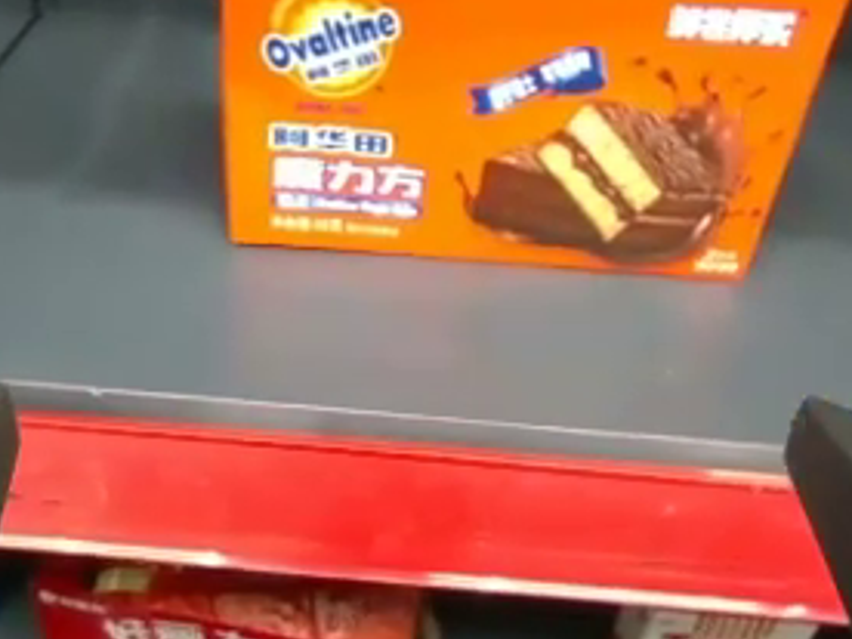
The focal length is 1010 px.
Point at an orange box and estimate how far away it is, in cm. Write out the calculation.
Pixel: (523, 78)
Edge pixels: (223, 61), (808, 104)
Size in pixels = sqrt((808 - 223)^2 + (104 - 61)^2) = 587 px
True size: about 17.6 cm
Distance from the camera = focal length * true size / size in pixels = 1010 * 17.6 / 587 = 30.3 cm
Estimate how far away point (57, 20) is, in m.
0.492
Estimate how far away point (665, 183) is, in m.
0.319
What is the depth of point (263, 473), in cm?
28.4
